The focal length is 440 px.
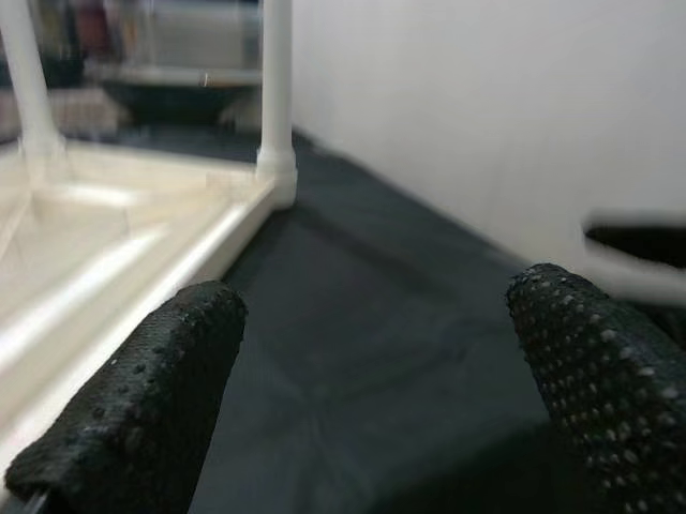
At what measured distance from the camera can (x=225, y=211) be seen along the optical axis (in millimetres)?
517

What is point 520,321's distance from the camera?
98 millimetres

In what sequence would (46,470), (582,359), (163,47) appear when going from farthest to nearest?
(163,47) → (582,359) → (46,470)

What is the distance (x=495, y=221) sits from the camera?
594 mm

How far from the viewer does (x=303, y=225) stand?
55.0 cm

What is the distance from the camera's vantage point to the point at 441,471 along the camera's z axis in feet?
0.897

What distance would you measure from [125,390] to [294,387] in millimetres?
267

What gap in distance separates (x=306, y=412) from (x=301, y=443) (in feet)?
0.080

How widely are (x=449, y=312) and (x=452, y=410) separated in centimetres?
11.9

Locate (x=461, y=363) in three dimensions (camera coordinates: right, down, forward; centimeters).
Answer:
(9.5, 8.8, 35.5)

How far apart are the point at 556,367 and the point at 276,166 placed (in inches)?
20.63

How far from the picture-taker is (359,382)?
0.326m

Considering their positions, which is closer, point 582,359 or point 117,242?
point 582,359

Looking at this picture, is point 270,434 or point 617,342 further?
point 270,434

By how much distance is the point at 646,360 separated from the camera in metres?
0.064

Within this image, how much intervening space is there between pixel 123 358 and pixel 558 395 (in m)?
0.075

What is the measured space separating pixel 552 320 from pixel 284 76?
53.4 centimetres

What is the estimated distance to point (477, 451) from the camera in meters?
0.288

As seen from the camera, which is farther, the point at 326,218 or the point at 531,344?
the point at 326,218

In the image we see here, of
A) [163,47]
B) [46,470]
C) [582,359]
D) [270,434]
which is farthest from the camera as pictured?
[163,47]

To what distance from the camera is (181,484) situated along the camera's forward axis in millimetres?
67

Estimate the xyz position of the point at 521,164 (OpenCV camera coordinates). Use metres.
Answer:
(0.224, -0.117, 0.552)

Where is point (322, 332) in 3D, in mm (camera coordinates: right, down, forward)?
(-19, 65, 374)
